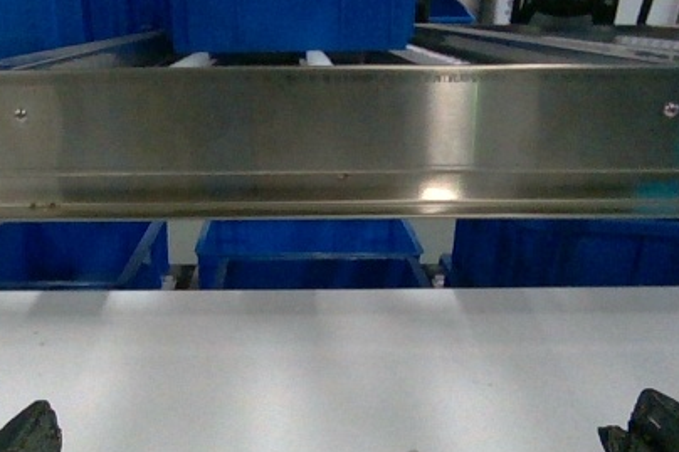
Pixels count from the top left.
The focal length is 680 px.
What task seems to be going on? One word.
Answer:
Unclear
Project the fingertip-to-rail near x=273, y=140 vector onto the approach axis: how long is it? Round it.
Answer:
About 35 cm.
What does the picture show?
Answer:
It shows a gripper's view over an empty-looking white surface towards a metal beam and blue plastic bins.
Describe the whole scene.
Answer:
A plain white surface fills the foreground, with dark gripper tips showing at the two lower corners. Behind it, a wide silvery metal beam runs across the view. Blue plastic bins sit below and above the beam.
